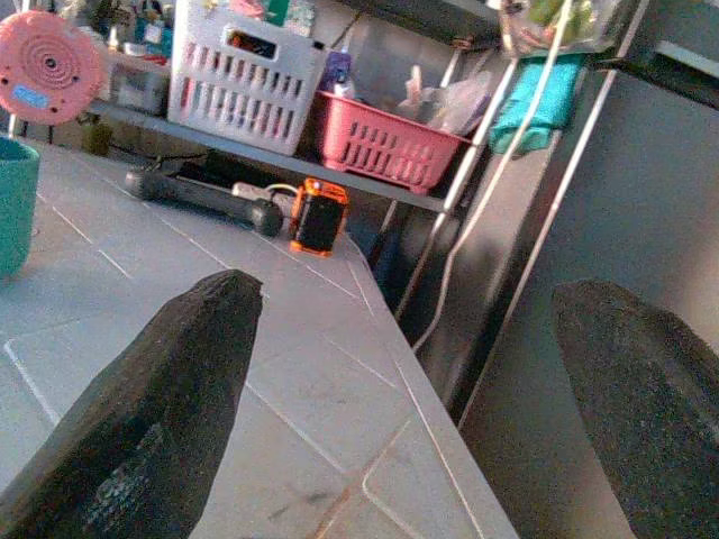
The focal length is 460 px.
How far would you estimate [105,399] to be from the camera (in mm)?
60

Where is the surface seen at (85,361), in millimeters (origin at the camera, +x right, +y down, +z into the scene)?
(-170, 63, 281)

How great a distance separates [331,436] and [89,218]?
1.228 feet

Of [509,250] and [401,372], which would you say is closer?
[401,372]

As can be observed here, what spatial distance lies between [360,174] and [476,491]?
0.652 m

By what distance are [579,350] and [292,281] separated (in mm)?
439

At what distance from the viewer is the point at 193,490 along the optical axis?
0.070 meters

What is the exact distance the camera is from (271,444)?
0.863ft

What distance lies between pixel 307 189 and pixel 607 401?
1.813ft

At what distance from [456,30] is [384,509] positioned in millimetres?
1015

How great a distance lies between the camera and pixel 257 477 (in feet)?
0.777

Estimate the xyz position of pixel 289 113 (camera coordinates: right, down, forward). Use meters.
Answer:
(-0.120, -0.250, 0.771)

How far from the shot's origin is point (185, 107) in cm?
73.5

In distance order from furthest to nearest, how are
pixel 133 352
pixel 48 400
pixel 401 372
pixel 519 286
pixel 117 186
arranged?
pixel 519 286 > pixel 117 186 > pixel 401 372 > pixel 48 400 > pixel 133 352

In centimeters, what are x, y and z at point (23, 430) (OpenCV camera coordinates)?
(-16.4, 8.3, 22.1)

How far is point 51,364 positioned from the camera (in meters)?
0.268

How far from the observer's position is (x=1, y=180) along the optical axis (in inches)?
11.11

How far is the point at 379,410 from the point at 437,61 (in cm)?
102.7

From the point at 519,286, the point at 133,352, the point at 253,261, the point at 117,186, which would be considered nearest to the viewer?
the point at 133,352

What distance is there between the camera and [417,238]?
3.184 feet

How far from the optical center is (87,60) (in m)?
0.671

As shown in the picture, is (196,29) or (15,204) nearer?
(15,204)

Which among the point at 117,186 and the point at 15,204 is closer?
the point at 15,204
